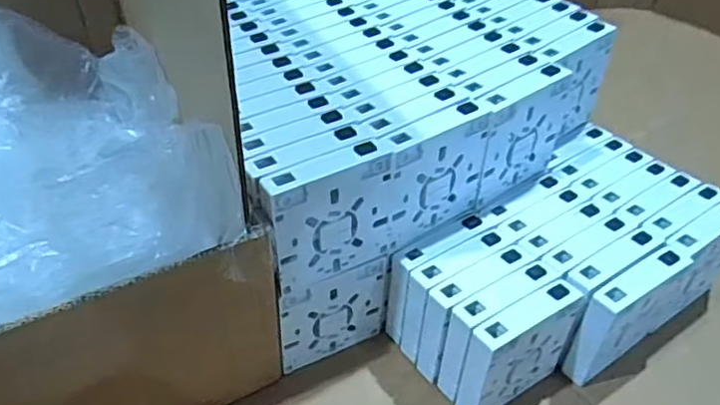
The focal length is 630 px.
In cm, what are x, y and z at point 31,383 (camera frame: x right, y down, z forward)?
(-18.7, 10.3, 33.9)

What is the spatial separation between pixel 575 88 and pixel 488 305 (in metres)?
0.23

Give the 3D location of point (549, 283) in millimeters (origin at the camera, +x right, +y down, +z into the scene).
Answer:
(129, 57, 439)

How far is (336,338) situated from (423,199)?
12.8cm

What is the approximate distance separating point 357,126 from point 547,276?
167 mm

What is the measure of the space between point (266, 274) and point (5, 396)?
16.4 cm

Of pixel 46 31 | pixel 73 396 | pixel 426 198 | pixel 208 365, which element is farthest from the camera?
pixel 46 31

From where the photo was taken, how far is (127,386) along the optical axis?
38.2cm

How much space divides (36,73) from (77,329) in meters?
0.27

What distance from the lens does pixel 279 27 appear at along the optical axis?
534 mm

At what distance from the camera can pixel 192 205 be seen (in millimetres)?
390

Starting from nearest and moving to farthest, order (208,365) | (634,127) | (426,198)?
(208,365), (426,198), (634,127)

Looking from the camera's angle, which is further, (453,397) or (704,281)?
(704,281)

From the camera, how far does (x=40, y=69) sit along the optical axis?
513 mm

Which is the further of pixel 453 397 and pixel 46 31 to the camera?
pixel 46 31

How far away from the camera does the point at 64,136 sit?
1.556ft

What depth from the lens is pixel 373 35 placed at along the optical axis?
0.53 meters

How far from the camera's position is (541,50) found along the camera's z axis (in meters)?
0.52

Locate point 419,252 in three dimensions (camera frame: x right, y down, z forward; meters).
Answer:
(0.042, 0.038, 0.462)

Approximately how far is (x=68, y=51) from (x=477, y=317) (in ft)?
1.31

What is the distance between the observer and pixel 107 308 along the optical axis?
343 mm

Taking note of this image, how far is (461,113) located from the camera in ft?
1.45

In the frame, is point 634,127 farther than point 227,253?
Yes
